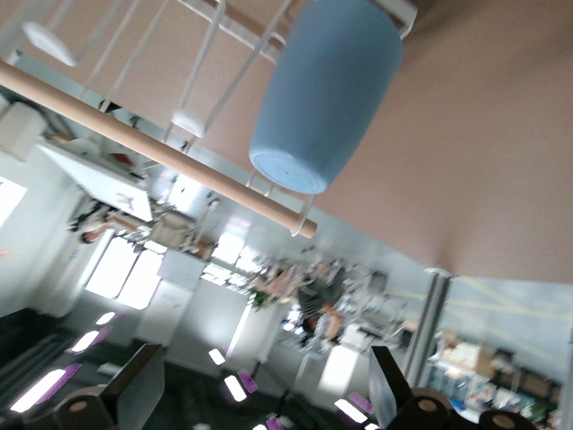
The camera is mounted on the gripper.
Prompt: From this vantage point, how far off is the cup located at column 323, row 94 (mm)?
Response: about 226 mm

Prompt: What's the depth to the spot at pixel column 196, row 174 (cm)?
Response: about 24.5 cm

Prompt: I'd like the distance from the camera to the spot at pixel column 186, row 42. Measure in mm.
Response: about 390 mm

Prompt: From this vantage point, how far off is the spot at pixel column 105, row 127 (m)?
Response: about 0.226 m

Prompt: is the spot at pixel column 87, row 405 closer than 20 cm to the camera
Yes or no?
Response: yes

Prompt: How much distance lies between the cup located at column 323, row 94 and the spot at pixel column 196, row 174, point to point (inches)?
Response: about 4.0 in

